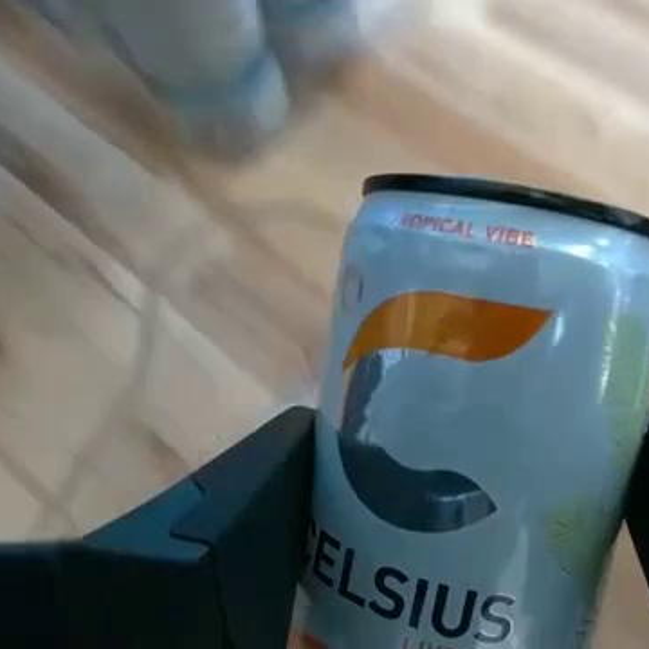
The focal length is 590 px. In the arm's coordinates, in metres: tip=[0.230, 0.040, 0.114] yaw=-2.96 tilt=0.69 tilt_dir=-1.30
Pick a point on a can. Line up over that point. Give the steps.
Can: pixel (502, 312)
Going straight down, the gripper lands at: (469, 425)
Gap right in the image ≈ 0.004 m
Gap up in the image ≈ 0.009 m
Image right, in the arm's axes = (cos(yaw), sin(yaw)) = (cos(-2.96), sin(-2.96)) = (-0.984, -0.181)
Image up, in the arm's axes = (-sin(yaw), cos(yaw)) = (0.181, -0.984)
Move = gap right * image right + gap up * image up = 0.004 * (-0.984, -0.181) + 0.009 * (0.181, -0.984) = (-0.002, -0.010) m
New position = tip + move = (0.230, 0.040) + (-0.002, -0.010) = (0.228, 0.030) m
Length of the move = sqrt((-0.002)^2 + (-0.010)^2) = 0.010 m
Lined up already (within 0.02 m)? 0.010 < 0.02, so yes
